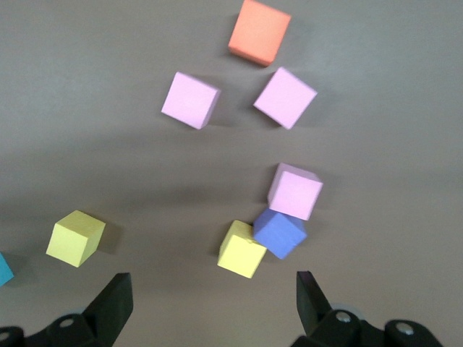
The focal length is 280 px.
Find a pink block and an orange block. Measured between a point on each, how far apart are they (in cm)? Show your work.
Pink block: pixel (286, 97), depth ≈ 37.1 cm
Orange block: pixel (261, 25), depth ≈ 35.4 cm
Offset across the image ≈ 9.4 cm
Depth offset = 37.1 - 35.4 = 1.7 cm
Straight-line distance = sqrt(offset across the image^2 + depth offset^2) = sqrt(9.4^2 + 1.7^2) = 9.6 cm
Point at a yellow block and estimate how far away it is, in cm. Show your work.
Position in the image: (240, 254)
Opposite edges: (232, 270), (252, 230)
Apparent span = sqrt((252 - 232)^2 + (270 - 230)^2) = 45 px
Real span ≈ 7.2 cm
Distance = focal length * real span / apparent span = 280 * 7.2 / 45 = 44.8 cm
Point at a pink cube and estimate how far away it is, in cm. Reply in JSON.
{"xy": [296, 187], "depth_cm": 40.6}
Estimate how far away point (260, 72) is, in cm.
42.4
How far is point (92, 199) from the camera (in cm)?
50.2
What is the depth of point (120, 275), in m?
0.139
